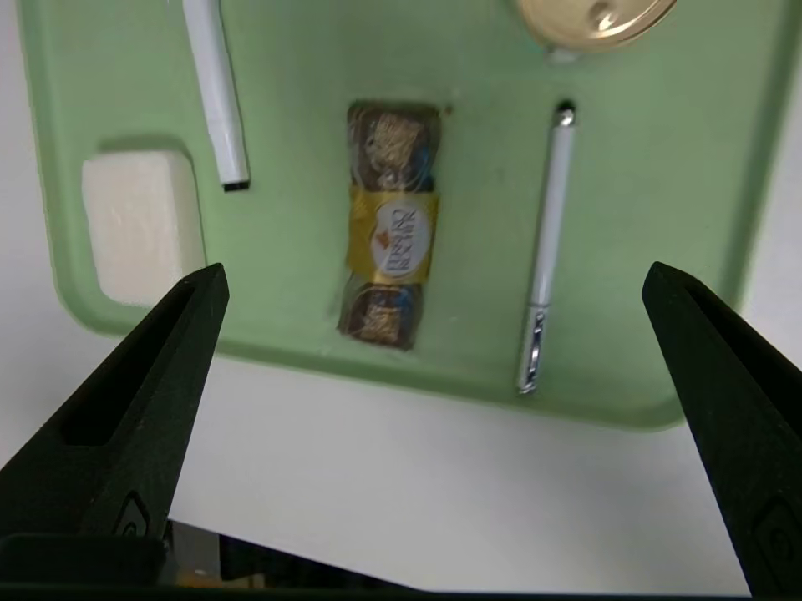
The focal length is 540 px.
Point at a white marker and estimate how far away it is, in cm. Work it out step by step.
Pixel: (562, 136)
Opposite edges: (526, 393), (567, 102)
Apparent span = sqrt((567 - 526)^2 + (393 - 102)^2) = 294 px
Real span ≈ 14.1 cm
Distance = focal length * real span / apparent span = 540 * 14.1 / 294 = 25.9 cm
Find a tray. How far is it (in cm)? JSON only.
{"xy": [681, 94], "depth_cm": 22.7}
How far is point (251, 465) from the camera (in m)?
0.353
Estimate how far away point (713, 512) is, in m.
0.270
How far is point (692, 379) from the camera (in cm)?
9.8
